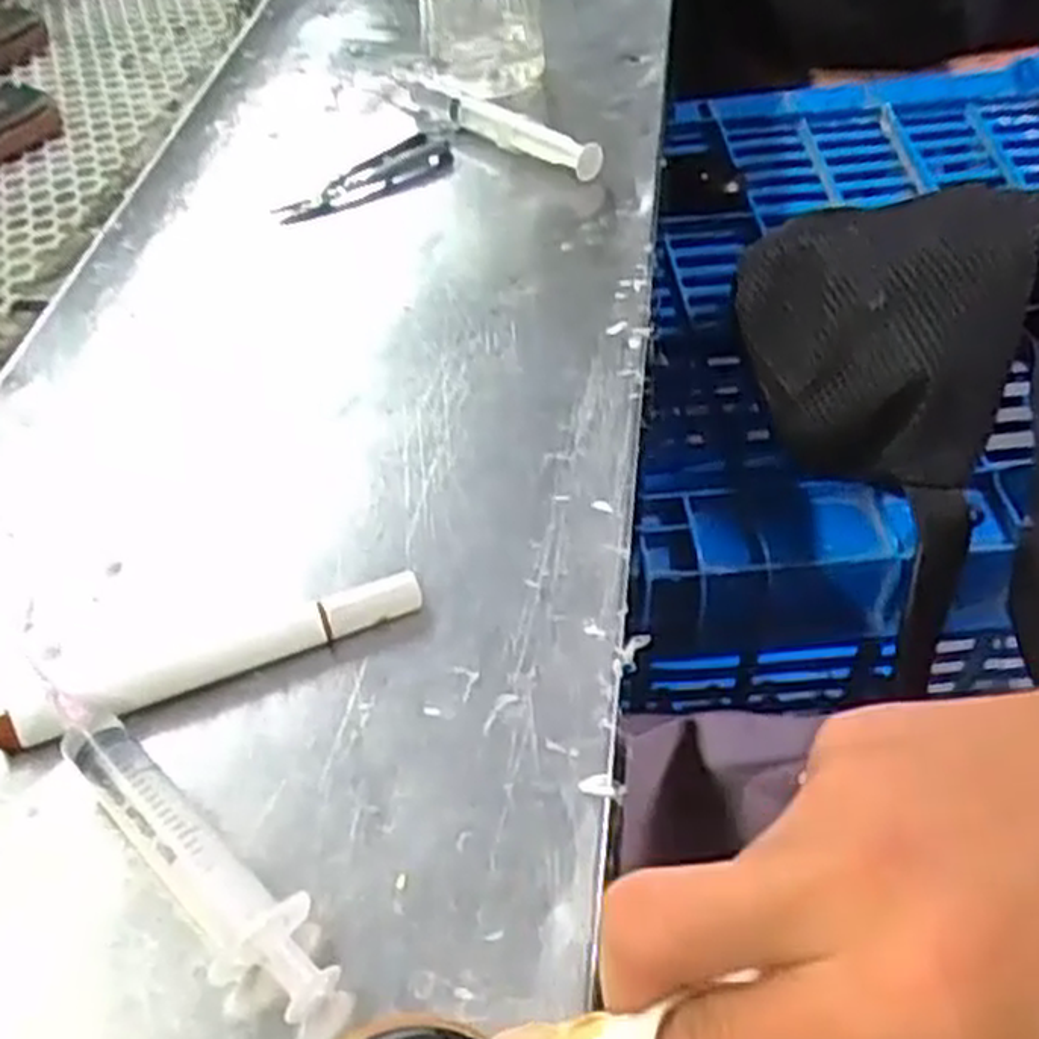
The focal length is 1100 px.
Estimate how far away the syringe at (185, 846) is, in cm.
28.3
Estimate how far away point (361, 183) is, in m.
0.516
